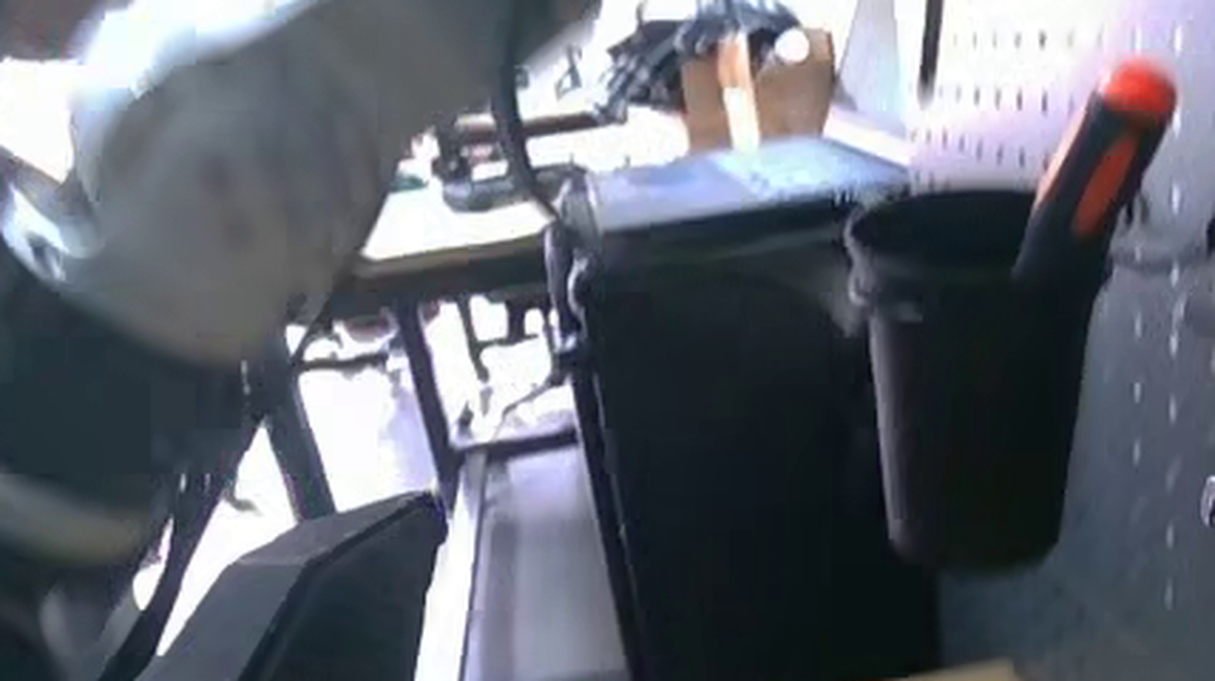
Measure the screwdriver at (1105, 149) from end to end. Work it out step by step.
True size ≈ 6.6 cm
Edges: (1046, 281), (1146, 61)
Size in pixels = √((1146 − 1046)² + (281 − 61)²) = 242 px
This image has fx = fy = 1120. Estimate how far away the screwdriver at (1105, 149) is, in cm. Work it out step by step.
Depth = focal length × true size / size in pixels = 1120 × 6.6 / 242 = 30.5 cm
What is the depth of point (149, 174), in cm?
23.9
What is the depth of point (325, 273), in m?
0.26
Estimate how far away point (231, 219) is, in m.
0.24
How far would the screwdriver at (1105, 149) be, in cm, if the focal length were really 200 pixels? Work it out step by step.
Depth = focal length × true size / size in pixels = 200 × 6.6 / 242 = 5.5 cm
